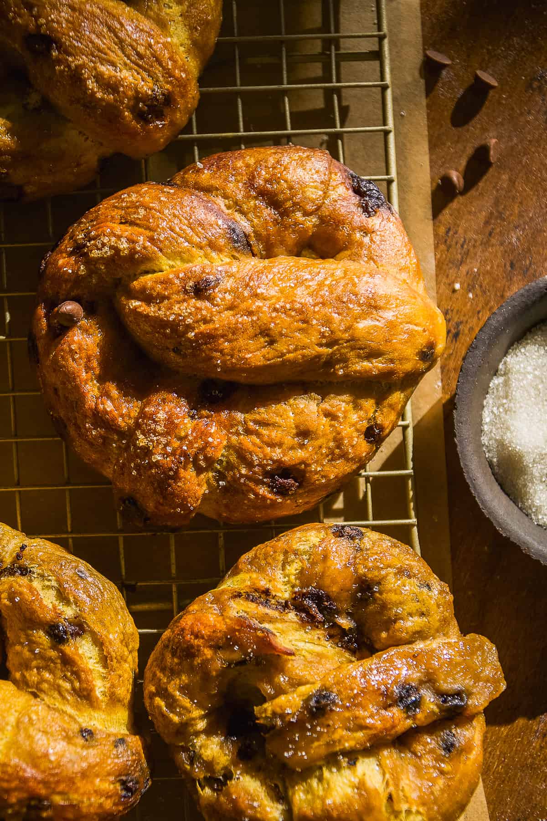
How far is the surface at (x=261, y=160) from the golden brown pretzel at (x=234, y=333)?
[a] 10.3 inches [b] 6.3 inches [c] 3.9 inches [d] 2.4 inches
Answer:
[d]
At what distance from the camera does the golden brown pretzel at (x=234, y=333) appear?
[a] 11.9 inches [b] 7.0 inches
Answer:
[a]
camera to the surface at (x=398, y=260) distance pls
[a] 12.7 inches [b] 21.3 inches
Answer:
[a]
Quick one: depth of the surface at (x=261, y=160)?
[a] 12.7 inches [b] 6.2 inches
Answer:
[a]
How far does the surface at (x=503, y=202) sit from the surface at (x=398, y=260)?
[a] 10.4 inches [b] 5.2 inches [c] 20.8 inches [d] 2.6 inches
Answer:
[d]
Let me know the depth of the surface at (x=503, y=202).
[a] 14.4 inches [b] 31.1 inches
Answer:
[a]
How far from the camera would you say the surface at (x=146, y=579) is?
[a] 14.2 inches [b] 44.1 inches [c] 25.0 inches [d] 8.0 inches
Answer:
[a]
